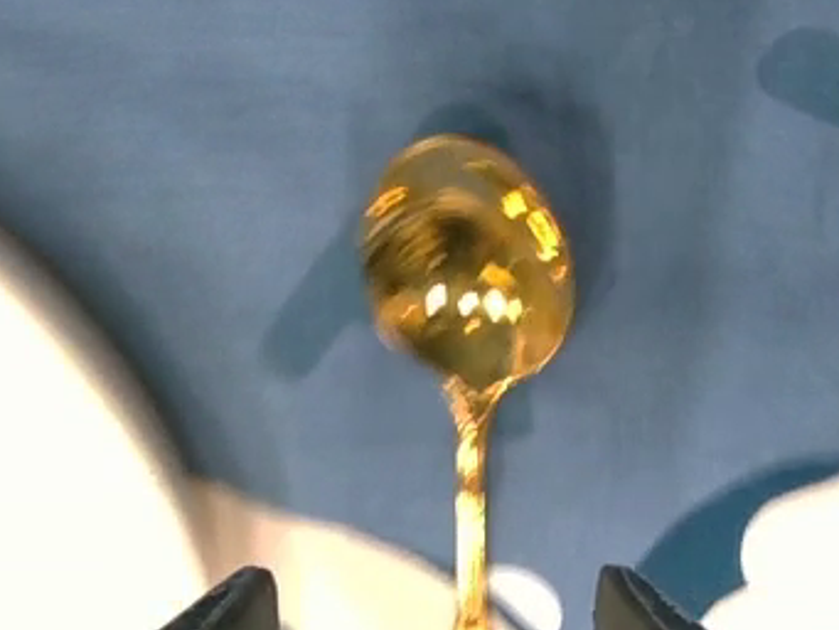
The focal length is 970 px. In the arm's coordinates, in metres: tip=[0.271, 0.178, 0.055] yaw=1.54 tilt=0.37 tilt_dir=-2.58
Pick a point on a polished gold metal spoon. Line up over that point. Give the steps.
Polished gold metal spoon: pixel (466, 259)
Going straight down, the gripper lands at: (478, 455)
Error right in the picture ≈ 0.001 m
Error up in the picture ≈ 0.046 m
Picture right, in the arm's axes = (cos(yaw), sin(yaw)) = (cos(1.54), sin(1.54)) = (0.031, 1.000)
Picture up, in the arm's axes = (-sin(yaw), cos(yaw)) = (-1.000, 0.031)
Move = error right * picture right + error up * picture up = 0.001 * (0.031, 1.000) + 0.046 * (-1.000, 0.031) = (-0.046, 0.002) m
Goal = tip + move = (0.271, 0.178) + (-0.046, 0.002) = (0.225, 0.180) m
Distance to move = sqrt((-0.046)^2 + 0.002^2) = 0.046 m
Lined up before the move (within 0.02 m)? 0.046 >= 0.02, so no
